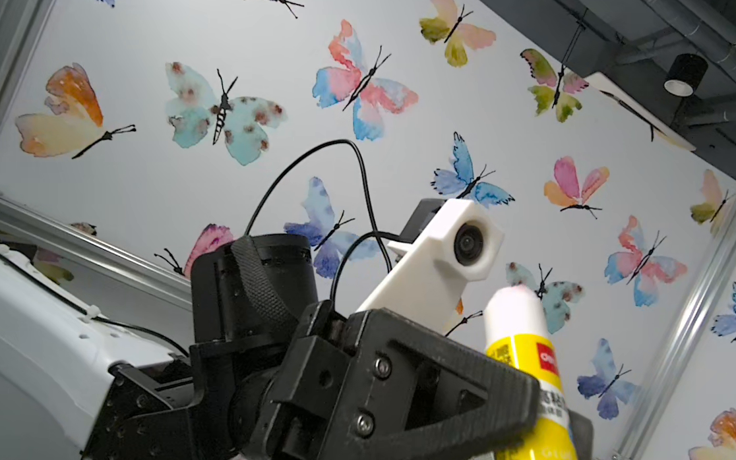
<question>How do the spot at 673,433 and the spot at 295,458 compare, which is closer to the camera? Reply in plain English.</question>
<answer>Of the spot at 673,433 and the spot at 295,458, nearest the camera position is the spot at 295,458.</answer>
<question>How do the spot at 444,87 and the spot at 13,190 compare, which is closer to the camera? Reply in plain English.</question>
<answer>Of the spot at 444,87 and the spot at 13,190, nearest the camera position is the spot at 13,190.</answer>
<question>What's the distance to the spot at 100,175 from the camera position? A rough figure will do. Reply in plain English.</question>
<answer>The distance from the camera to the spot at 100,175 comes out to 592 mm.</answer>
